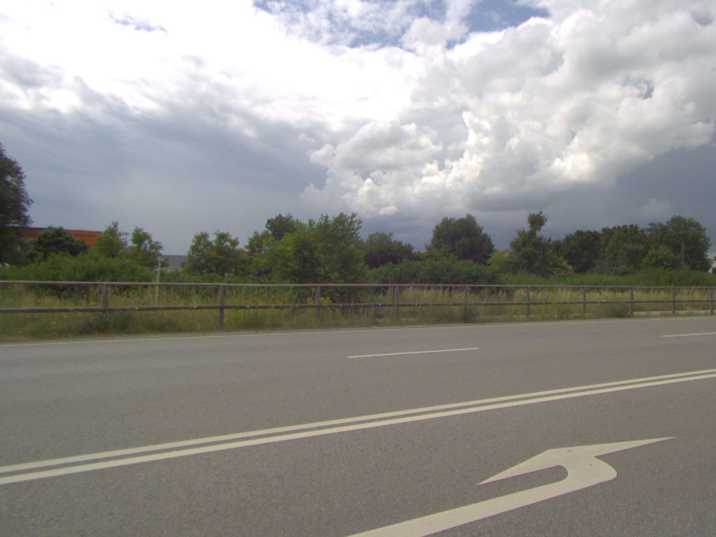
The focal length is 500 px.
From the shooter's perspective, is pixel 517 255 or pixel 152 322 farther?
pixel 517 255

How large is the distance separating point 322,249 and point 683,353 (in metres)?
12.7

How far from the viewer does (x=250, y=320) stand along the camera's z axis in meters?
13.5

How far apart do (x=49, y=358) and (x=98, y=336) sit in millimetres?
2343

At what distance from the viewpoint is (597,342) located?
10600mm

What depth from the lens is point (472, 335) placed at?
1147cm

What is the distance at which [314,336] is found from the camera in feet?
36.3

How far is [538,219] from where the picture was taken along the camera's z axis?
48.5 metres

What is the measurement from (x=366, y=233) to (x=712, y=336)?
2396 inches

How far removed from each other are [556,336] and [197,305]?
8921mm

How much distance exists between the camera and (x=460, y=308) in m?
16.0

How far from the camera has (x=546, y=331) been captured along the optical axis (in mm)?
12491

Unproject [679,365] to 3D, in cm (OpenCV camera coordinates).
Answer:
(528, 154, 792)

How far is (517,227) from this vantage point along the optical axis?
51321 millimetres

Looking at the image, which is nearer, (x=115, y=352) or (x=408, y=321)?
(x=115, y=352)

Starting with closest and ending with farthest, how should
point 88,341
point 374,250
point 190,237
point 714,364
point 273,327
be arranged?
point 714,364, point 88,341, point 273,327, point 190,237, point 374,250

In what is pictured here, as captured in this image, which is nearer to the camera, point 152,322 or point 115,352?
point 115,352

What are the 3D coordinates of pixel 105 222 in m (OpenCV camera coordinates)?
(-16.54, -2.92, 34.41)

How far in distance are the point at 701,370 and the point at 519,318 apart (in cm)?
823

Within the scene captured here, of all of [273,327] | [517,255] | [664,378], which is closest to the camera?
[664,378]

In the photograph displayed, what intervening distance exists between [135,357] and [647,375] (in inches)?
315

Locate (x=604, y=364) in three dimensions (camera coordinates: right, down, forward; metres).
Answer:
(4.02, 1.51, 7.96)

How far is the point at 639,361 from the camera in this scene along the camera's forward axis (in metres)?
8.27
